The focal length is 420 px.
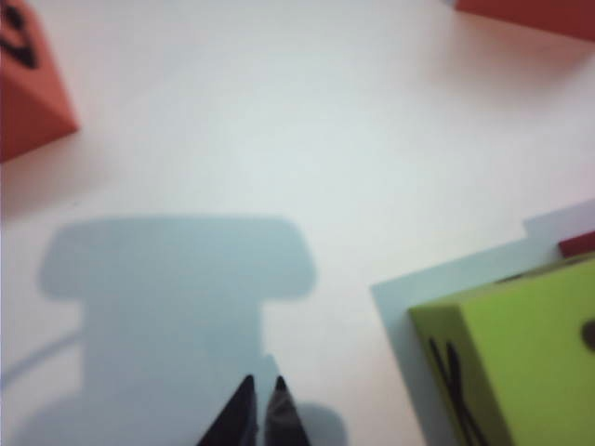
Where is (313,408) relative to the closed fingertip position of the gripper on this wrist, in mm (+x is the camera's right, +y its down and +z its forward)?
(12, 16, 30)

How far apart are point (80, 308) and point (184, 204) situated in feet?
0.151

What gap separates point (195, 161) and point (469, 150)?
0.294ft

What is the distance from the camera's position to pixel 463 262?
13.0cm

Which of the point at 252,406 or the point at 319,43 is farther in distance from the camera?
the point at 319,43

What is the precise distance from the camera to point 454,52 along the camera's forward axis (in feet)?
0.472

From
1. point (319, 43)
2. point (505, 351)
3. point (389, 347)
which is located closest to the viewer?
point (505, 351)

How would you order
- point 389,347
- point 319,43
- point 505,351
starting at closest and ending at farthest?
1. point 505,351
2. point 389,347
3. point 319,43

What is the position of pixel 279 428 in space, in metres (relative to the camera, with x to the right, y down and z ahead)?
(-0.005, 0.038, 0.079)

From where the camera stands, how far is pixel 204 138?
0.469ft

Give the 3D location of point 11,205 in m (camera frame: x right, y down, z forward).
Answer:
(-0.098, -0.006, 0.142)

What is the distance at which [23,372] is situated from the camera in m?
0.132

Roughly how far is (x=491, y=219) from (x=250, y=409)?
3.61 inches

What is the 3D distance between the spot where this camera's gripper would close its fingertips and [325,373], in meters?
0.036

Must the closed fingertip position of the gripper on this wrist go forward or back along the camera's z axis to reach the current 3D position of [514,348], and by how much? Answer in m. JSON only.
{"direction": "back", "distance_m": 0.018}

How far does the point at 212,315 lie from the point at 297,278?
2.9cm

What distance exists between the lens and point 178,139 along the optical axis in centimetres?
14.3

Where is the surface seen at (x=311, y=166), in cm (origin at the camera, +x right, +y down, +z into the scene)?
(0.2, -1.9, 13.9)

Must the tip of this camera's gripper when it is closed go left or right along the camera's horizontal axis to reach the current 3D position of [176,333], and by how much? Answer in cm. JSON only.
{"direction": "left", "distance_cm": 3.1}

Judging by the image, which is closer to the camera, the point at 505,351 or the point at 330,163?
the point at 505,351

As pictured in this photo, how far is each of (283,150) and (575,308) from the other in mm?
94

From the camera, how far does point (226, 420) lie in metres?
0.080

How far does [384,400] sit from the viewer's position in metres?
0.124

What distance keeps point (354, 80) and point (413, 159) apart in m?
0.034

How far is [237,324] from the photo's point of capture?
0.428 ft

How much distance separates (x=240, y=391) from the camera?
88 millimetres
